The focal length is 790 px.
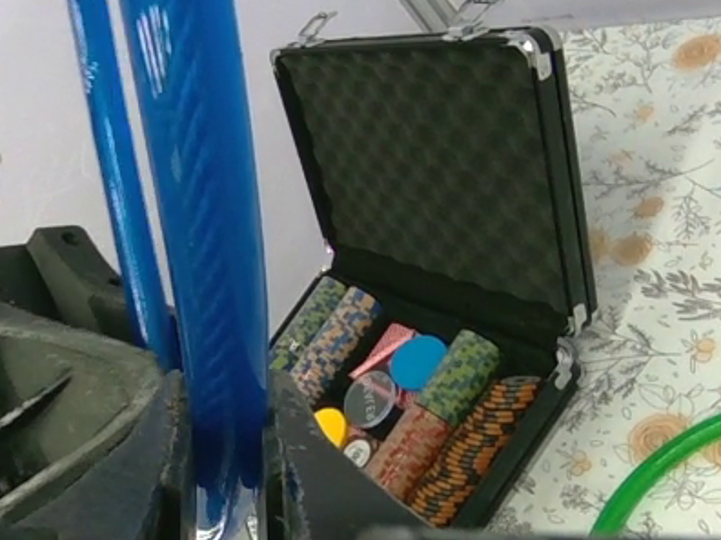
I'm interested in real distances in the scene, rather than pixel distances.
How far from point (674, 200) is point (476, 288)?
15.7 cm

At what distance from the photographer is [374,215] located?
0.71 m

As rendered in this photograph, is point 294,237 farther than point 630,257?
Yes

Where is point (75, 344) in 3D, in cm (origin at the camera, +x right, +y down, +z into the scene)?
(-8.0, 2.1, 21.1)

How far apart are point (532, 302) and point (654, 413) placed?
108 millimetres

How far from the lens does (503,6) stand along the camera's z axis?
0.88 m

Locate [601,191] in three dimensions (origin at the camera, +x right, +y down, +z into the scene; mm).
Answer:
(192, -63, 680)

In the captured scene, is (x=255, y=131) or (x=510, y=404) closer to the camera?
(x=510, y=404)

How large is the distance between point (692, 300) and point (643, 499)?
145 mm

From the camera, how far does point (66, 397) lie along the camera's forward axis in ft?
0.70

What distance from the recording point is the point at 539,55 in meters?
0.48

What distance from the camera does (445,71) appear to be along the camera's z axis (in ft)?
1.79

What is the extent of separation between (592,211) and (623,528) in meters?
0.27

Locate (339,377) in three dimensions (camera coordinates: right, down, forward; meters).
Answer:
(-0.020, 0.095, 0.697)

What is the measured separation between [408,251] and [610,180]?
0.17m

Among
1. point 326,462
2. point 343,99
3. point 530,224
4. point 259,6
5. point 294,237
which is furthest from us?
point 294,237

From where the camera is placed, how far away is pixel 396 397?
2.115 feet

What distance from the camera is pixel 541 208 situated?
535mm

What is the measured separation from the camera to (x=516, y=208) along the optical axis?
55.8 centimetres

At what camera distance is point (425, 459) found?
0.57 meters

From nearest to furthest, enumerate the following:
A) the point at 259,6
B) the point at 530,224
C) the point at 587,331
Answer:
the point at 530,224 < the point at 587,331 < the point at 259,6

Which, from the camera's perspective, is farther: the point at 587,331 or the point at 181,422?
the point at 587,331

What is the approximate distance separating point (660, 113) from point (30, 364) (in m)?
0.60
